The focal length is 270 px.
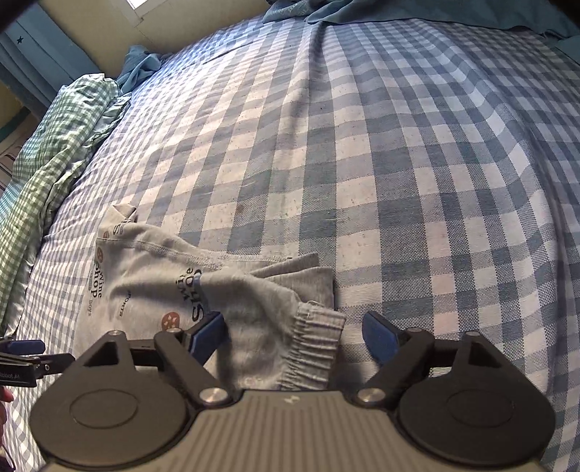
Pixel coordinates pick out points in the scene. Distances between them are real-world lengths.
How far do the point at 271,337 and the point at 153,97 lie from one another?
2.213ft

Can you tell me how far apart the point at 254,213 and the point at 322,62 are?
0.270 meters

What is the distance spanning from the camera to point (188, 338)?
0.101 m

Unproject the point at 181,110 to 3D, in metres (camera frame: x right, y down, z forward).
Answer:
(-0.200, -0.255, 0.406)

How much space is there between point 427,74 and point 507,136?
14.4 centimetres

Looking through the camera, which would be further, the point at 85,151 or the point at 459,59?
the point at 85,151

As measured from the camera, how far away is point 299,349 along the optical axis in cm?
13.5

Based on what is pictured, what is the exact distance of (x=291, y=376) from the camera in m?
0.133

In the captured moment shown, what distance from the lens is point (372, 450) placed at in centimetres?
3.9

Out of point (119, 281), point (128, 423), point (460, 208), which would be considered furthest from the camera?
point (119, 281)

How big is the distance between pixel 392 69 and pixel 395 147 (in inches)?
6.17

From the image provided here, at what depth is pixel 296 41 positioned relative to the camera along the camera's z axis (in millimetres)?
405

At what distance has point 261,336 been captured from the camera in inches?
5.78

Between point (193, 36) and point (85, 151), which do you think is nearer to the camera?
point (85, 151)

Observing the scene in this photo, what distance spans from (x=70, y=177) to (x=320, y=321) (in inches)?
27.27

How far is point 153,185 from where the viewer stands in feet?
1.029

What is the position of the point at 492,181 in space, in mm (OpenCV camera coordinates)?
(158, -56, 163)

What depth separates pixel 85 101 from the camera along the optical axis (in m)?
0.468

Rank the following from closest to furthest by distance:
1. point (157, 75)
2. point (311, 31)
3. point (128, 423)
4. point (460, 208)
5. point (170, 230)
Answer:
point (128, 423) < point (460, 208) < point (170, 230) < point (311, 31) < point (157, 75)

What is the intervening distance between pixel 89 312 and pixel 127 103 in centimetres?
67.7

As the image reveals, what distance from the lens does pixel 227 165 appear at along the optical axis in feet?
0.892

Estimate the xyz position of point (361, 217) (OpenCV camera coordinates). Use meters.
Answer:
(0.050, -0.025, 0.191)

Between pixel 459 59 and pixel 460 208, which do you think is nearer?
pixel 460 208
